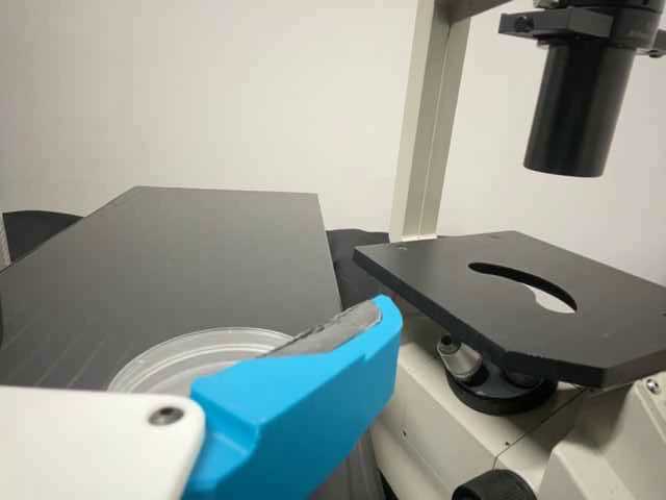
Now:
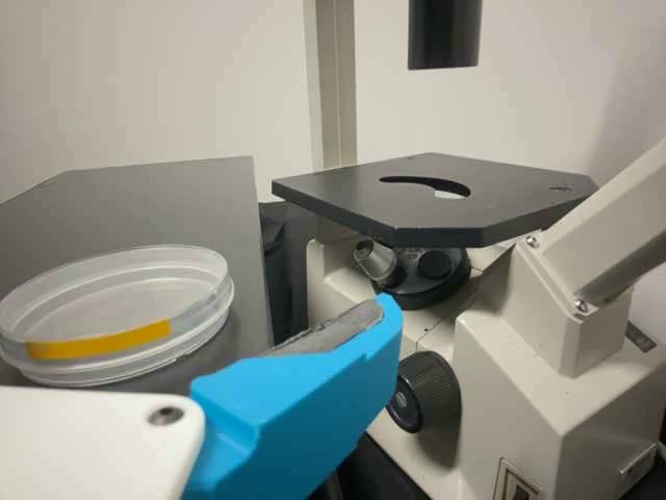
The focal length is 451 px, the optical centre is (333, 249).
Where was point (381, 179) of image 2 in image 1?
[471, 266]
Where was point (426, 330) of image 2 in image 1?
[507, 444]
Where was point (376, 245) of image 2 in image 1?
[463, 346]
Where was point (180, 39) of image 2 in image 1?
[257, 61]
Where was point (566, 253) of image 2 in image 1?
out of view
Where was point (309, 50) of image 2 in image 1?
[408, 116]
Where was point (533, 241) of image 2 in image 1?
[654, 385]
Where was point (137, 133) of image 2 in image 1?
[201, 146]
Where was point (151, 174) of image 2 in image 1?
[220, 203]
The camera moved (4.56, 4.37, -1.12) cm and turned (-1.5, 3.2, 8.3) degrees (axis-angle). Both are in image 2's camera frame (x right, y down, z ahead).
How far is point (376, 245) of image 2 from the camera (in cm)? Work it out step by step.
Match in image 1: (463, 346)
Lens distortion: small
With the camera's turn undone = (463, 346) rotated by (1.5, -3.2, -8.3) degrees = (447, 315)
Parallax in x = 447 - 376 = 71 px
Pixels from centre = 447 - 333 = 114 px
Depth = (focal length × move right - pixels from centre × move ahead) / parallax = (451 × 4.56 - 114 × (-1.12)) / 71 = (2056.56 - (-127.68)) / 71 = 2184.24 / 71 = 30.8 cm
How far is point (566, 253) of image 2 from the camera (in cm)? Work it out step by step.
Match in image 1: out of view, so can't triangulate
Depth ≈ 23.7 cm
